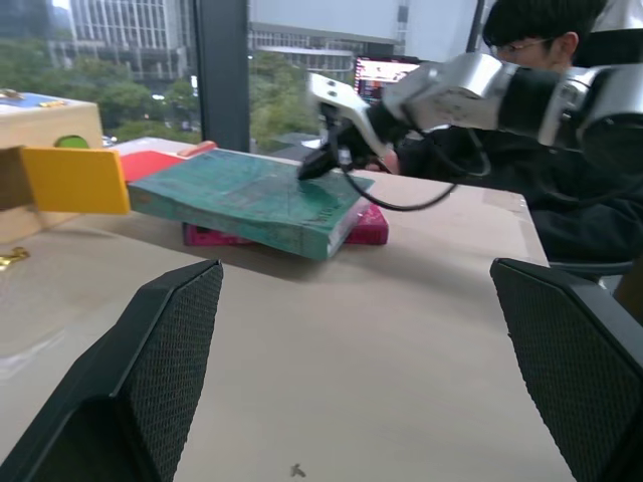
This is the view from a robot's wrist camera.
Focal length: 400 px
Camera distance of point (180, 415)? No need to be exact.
around 0.07m
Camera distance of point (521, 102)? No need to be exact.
around 0.33m
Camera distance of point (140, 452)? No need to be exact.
around 0.06m
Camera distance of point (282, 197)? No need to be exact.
around 0.42m
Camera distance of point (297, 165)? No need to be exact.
around 0.53m
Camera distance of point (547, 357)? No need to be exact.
around 0.08m
